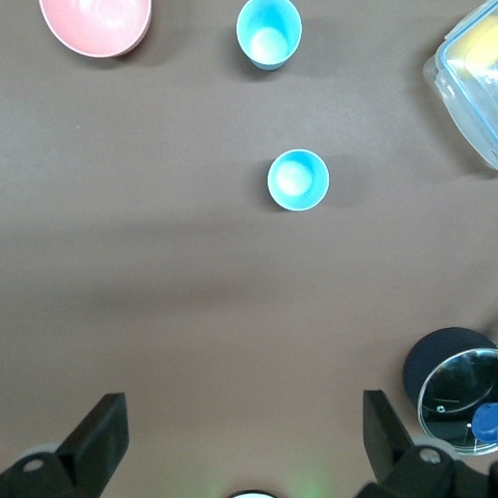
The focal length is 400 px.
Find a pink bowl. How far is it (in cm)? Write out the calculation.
Location: (97, 24)
Edges: (50, 29), (147, 29)
Span in the image = 147 - 50 = 97 px
Actual span ≈ 12.5 cm
Depth = focal length · actual span / span in the image = 400 · 12.5 / 97 = 51.5 cm
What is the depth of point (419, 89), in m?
0.556
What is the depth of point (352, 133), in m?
0.569
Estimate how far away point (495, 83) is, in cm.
50.1
